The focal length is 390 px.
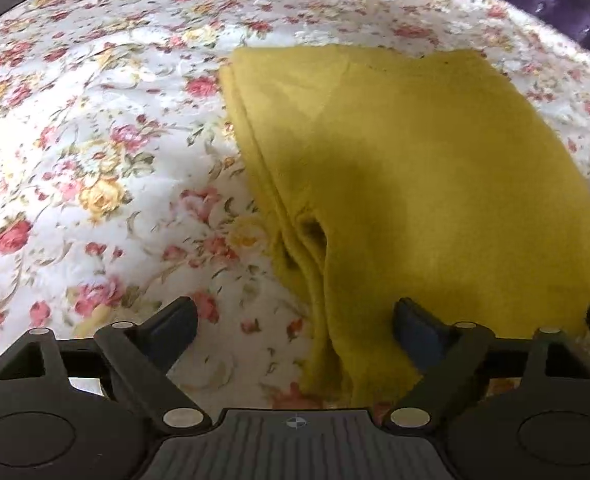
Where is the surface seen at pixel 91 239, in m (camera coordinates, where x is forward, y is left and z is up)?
(0.182, 0.107, -0.001)

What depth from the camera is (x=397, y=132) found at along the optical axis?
0.20 metres

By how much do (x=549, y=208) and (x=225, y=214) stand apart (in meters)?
0.18

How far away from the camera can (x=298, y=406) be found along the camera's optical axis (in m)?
0.14

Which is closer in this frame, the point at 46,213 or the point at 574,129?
the point at 46,213

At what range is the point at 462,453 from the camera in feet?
0.17

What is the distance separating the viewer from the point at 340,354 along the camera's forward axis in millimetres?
133

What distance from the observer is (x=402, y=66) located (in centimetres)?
24.7

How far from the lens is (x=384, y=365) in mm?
132

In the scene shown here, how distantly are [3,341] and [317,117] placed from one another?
196mm

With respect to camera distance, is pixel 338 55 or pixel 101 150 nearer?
pixel 101 150

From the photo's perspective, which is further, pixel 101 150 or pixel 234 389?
pixel 101 150

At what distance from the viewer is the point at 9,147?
0.26 m

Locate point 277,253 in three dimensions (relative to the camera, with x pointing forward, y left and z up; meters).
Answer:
(0.180, 0.008, -0.007)

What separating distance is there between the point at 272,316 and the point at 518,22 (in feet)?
2.00

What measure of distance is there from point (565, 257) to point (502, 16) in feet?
1.63

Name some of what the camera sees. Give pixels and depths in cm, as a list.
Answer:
- mustard-yellow knit garment (413, 182): 17.8 cm
- floral bedspread (68, 141): 20.7 cm

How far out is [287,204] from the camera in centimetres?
16.3
